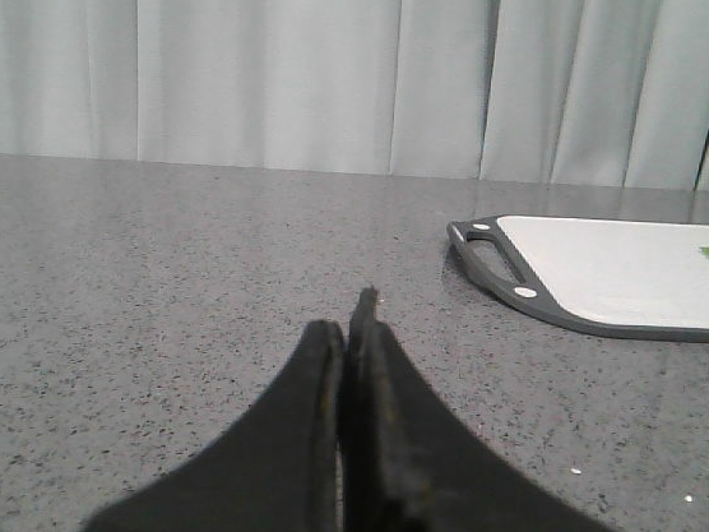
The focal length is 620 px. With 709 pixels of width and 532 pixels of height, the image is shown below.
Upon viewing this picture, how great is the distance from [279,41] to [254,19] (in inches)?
1.49

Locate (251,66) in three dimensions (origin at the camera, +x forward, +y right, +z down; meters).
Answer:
(0.743, -0.124, -0.240)

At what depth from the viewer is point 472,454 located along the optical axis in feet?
0.253

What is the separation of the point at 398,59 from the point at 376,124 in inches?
3.25

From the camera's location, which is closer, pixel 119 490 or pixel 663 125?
pixel 119 490

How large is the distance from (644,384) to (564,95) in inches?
20.50

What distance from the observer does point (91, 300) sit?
400mm

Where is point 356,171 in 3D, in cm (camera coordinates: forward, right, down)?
(79.7, 0.2, -12.1)

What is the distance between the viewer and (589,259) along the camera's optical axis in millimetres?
509

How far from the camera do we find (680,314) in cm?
41.6

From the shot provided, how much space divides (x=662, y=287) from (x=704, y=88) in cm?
43.5

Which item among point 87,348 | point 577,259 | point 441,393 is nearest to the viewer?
point 441,393

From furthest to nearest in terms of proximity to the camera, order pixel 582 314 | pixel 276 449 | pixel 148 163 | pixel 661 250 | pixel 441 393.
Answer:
pixel 148 163 > pixel 661 250 > pixel 582 314 > pixel 441 393 > pixel 276 449

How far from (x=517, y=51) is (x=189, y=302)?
53.2 cm

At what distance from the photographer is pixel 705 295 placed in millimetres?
452

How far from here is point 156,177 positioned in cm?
71.2

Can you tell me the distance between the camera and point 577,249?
1.746ft

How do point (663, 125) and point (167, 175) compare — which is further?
point (663, 125)

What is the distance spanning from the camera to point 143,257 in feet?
1.559

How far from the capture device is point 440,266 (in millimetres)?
493

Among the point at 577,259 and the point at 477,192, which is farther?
the point at 477,192

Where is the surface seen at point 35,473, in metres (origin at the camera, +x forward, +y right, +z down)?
(0.253, -0.125, 0.081)

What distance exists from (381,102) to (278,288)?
0.405 m
